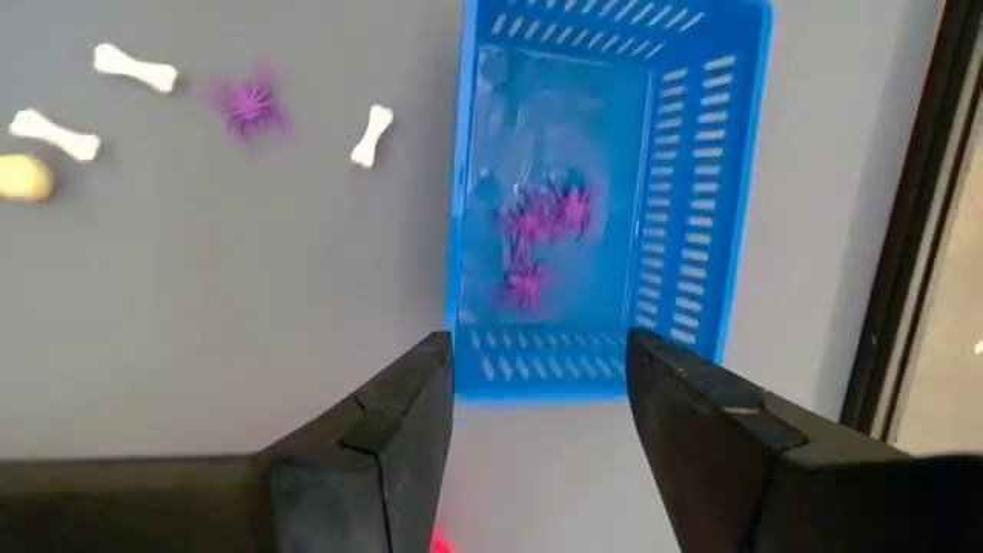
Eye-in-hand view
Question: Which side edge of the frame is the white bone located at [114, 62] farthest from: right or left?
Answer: right

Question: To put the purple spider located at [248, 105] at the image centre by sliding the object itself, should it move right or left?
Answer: right

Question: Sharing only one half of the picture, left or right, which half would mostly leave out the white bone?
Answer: right

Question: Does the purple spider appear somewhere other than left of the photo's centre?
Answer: no

